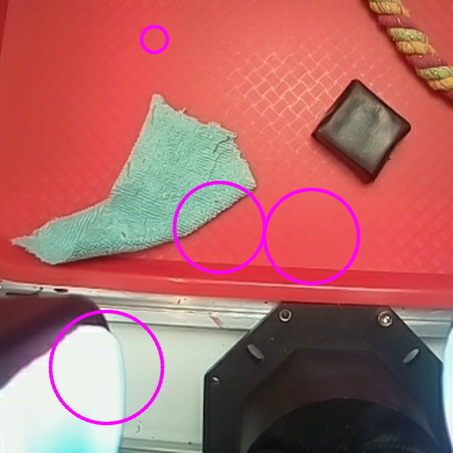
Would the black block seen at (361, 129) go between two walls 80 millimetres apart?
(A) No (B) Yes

(B) Yes

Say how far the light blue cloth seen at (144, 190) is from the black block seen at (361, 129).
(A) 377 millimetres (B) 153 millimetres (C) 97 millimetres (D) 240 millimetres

(B) 153 millimetres

